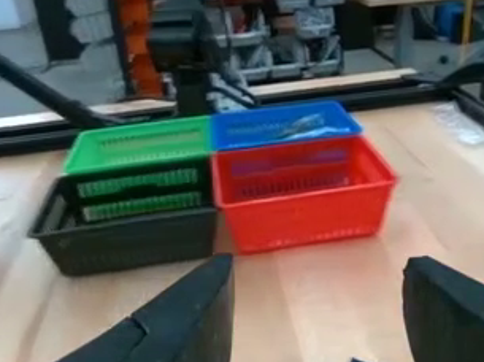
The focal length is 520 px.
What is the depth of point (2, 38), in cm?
441.9
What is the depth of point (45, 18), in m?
3.698
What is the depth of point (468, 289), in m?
0.085
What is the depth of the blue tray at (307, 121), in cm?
57.2
